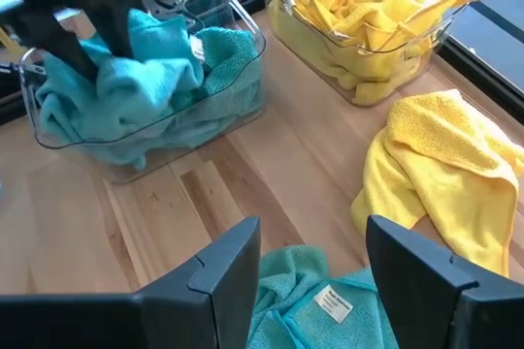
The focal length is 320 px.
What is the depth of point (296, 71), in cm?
46.7
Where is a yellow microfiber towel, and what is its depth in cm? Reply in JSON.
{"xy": [444, 165], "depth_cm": 35.9}
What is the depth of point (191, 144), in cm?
40.4
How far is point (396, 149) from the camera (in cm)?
37.0
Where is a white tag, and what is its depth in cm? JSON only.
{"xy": [337, 306], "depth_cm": 29.7}
